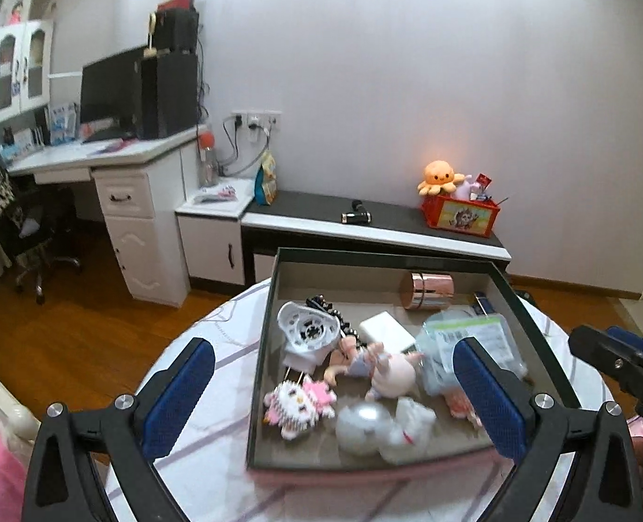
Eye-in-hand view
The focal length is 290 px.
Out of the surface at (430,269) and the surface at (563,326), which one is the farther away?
the surface at (563,326)
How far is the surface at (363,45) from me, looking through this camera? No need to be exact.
around 992 millimeters
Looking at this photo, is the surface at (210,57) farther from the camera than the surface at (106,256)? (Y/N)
N
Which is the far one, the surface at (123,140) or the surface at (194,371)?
the surface at (123,140)
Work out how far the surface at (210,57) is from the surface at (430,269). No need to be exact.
around 1391 millimeters
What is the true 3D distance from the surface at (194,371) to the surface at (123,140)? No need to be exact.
around 1393 millimeters
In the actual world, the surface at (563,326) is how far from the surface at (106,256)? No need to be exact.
around 2869 millimeters
